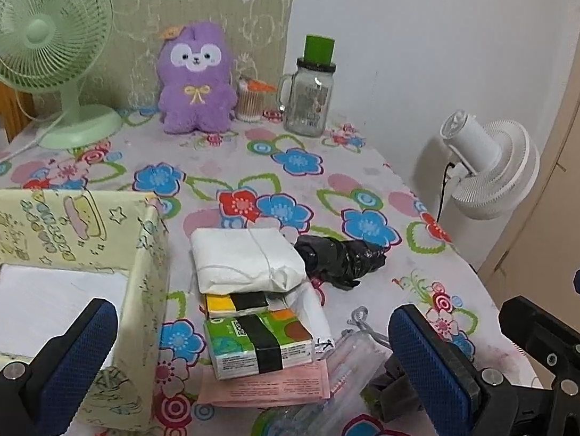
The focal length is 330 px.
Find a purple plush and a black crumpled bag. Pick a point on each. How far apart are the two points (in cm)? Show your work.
Purple plush: at (196, 86), depth: about 53.1 cm
Black crumpled bag: at (341, 256), depth: about 30.8 cm
Difference in the image plane: about 31.4 cm
Depth difference = 53.1 - 30.8 = 22.3 cm
Total distance = sqrt(difference in the image plane^2 + depth difference^2) = sqrt(31.4^2 + 22.3^2) = 38.5 cm
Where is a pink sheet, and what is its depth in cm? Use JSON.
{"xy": [263, 388], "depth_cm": 20.4}
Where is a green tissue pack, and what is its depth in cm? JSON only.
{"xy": [258, 342], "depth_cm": 21.6}
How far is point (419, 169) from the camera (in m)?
0.876
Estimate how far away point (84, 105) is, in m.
0.628
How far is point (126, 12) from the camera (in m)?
0.531
